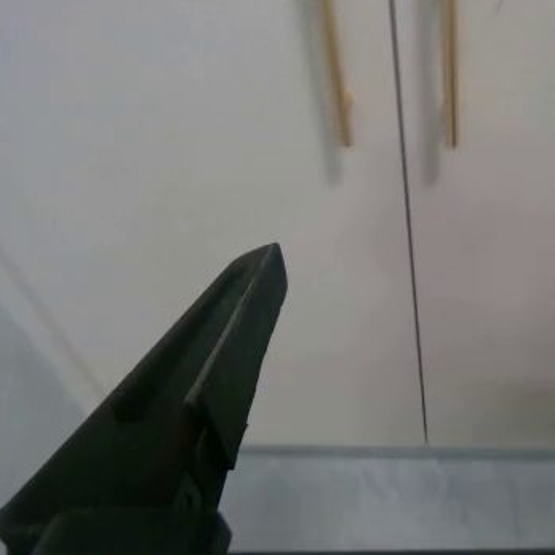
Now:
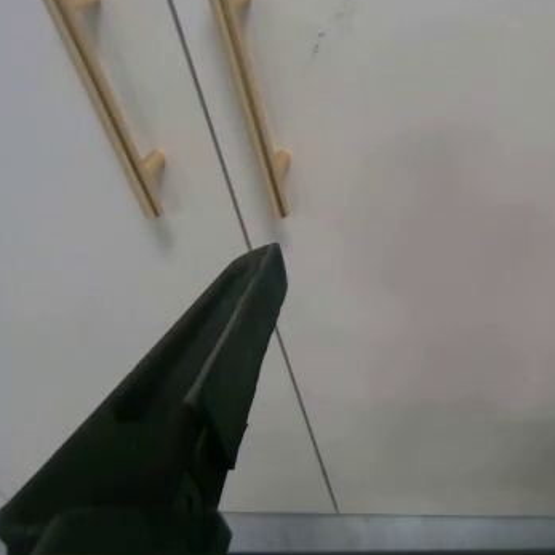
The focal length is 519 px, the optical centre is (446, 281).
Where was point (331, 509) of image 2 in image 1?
[422, 441]
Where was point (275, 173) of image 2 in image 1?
[449, 112]
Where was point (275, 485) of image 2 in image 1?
[373, 422]
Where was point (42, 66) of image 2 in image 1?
[269, 21]
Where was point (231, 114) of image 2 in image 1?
[418, 61]
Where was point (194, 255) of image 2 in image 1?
[355, 190]
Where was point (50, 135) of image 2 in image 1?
[259, 81]
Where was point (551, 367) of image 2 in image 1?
out of view
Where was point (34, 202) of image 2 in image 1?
[229, 143]
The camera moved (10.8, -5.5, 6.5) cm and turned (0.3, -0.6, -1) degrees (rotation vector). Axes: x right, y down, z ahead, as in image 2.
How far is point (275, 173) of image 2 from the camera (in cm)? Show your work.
In image 1: (449, 112)
Lens distortion: small
Without the rotation = (449, 112) rotated by (-0.3, 0.6, 1) degrees = (457, 115)
Shift in x = 457 - 275 = 182 px
Pixels from centre = 457 - 446 = 11 px
Depth = (focal length × move right - pixels from centre × move ahead) / shift = (519 × 10.8 - 11 × 6.5) / 182 = (5605.2 - 71.5) / 182 = 5533.7 / 182 = 30.4 cm
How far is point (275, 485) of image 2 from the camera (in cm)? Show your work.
In image 1: (373, 422)
Lens distortion: small
Without the rotation = (373, 422) rotated by (-0.3, 0.6, 1) degrees = (376, 423)
Shift in x = 376 - 275 = 101 px
Pixels from centre = 376 - 446 = -70 px
Depth = (focal length × move right - pixels from centre × move ahead) / shift = (519 × 10.8 - (-70) × 6.5) / 101 = (5605.2 - (-455)) / 101 = 6060.2 / 101 = 60.0 cm
